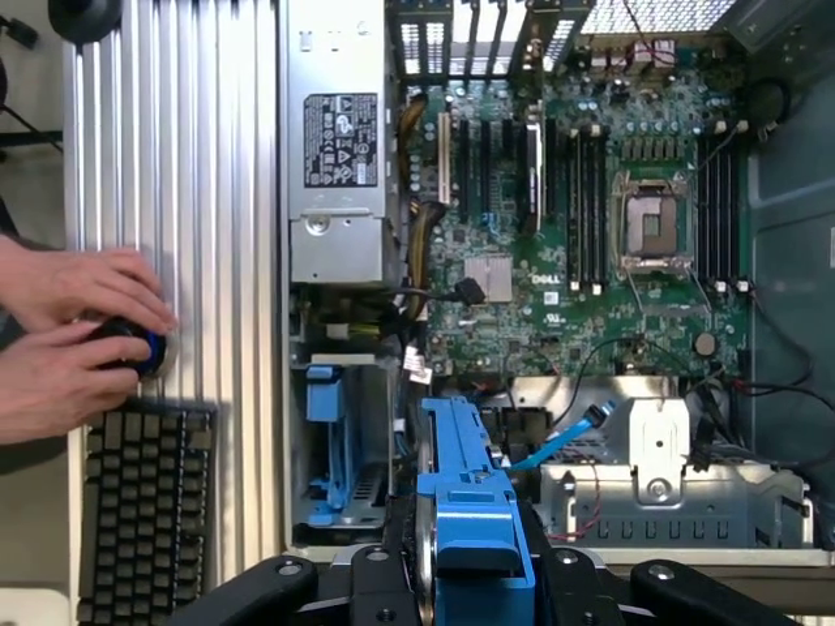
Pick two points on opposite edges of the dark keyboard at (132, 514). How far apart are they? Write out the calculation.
Actual span ~ 12.2 cm
Endpoints: (84, 512), (206, 519)
Span in pixels = sqrt((206 - 84)**2 + (519 - 512)**2) = 122 px
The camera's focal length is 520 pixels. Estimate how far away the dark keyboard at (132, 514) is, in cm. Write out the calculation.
Depth = focal length * actual span / span in pixels = 520 * 12.2 / 122 = 52.0 cm
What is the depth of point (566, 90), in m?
0.490
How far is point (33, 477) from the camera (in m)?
1.416
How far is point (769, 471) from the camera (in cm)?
40.0
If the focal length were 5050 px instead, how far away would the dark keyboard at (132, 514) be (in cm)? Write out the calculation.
Depth = focal length * actual span / span in pixels = 5050 * 12.2 / 122 = 505.0 cm
